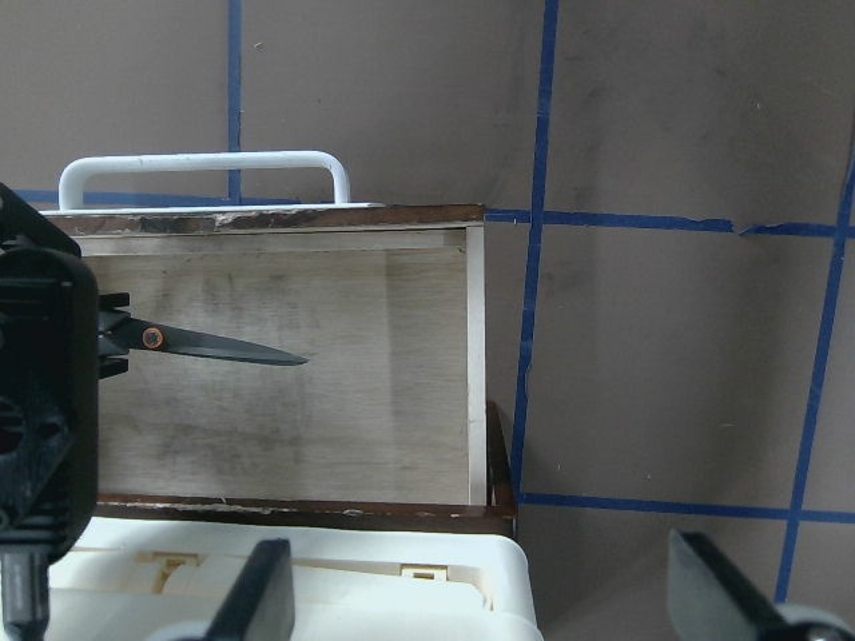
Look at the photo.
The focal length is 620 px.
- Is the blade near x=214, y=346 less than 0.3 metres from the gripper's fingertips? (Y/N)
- Y
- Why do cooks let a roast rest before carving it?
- Resting helps the meat hold on to its juices when it is cut.
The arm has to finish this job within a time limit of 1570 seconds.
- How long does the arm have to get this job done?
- It has 1570 seconds to finish the job.
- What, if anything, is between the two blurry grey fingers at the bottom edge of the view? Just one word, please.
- Nothing
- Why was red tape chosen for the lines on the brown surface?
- The tape lines are actually blue, not red.
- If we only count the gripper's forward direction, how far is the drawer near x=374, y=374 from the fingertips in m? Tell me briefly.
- Roughly 0.234 metres.
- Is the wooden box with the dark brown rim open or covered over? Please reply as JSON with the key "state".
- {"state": "open"}
